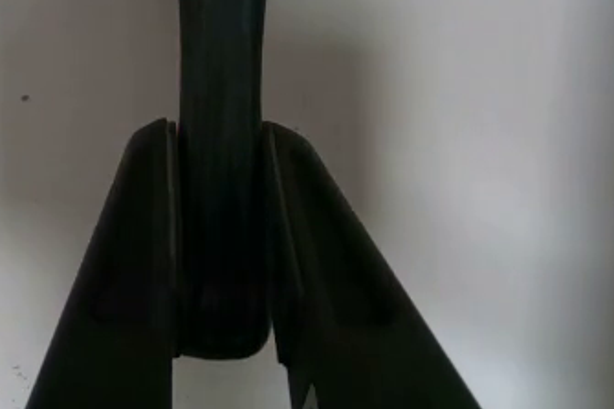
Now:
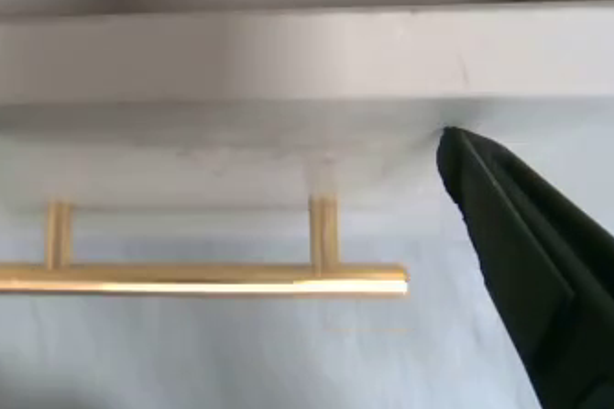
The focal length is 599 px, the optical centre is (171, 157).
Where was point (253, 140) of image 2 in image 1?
out of view
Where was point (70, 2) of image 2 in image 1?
out of view
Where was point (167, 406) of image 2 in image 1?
out of view
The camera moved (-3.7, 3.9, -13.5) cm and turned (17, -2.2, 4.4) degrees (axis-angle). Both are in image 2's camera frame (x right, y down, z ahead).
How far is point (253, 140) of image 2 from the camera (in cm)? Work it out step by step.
In image 1: out of view, so can't triangulate
Depth by eye ≈ 12.7 cm
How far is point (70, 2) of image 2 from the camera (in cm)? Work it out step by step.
In image 1: out of view, so can't triangulate
Depth by eye ≈ 28.4 cm
